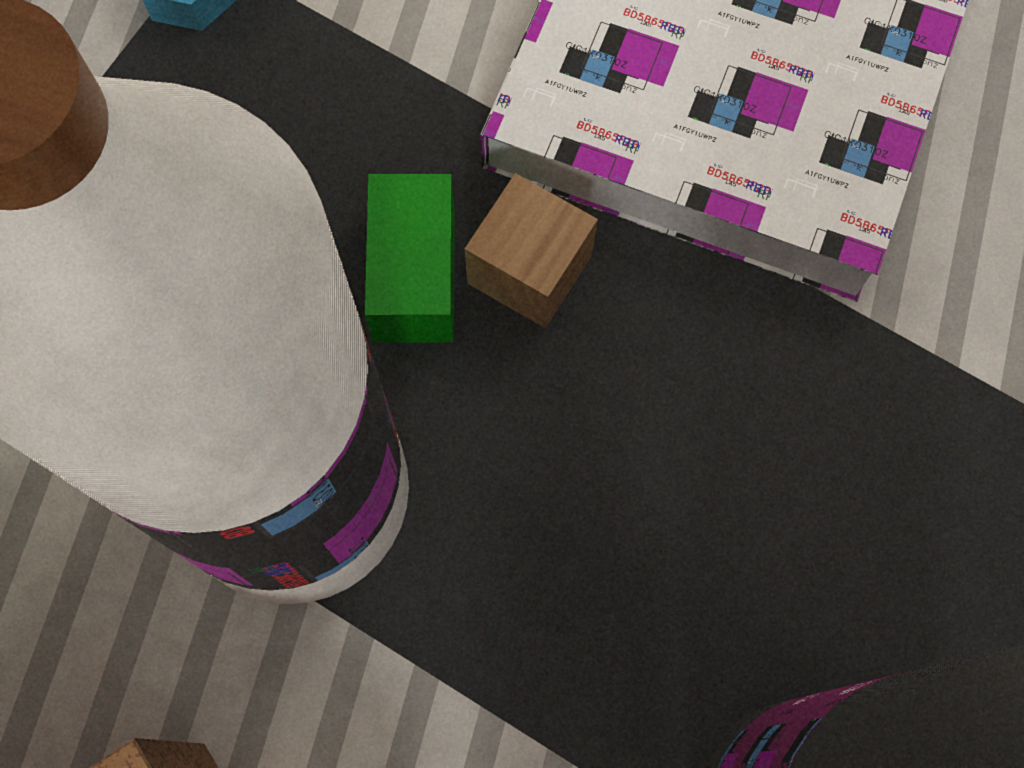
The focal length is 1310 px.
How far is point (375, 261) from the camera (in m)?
0.49
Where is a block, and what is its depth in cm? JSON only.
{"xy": [530, 250], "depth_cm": 49.1}
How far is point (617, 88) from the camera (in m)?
0.52
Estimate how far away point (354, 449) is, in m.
0.36
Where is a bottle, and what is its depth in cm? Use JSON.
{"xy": [185, 326], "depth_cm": 24.9}
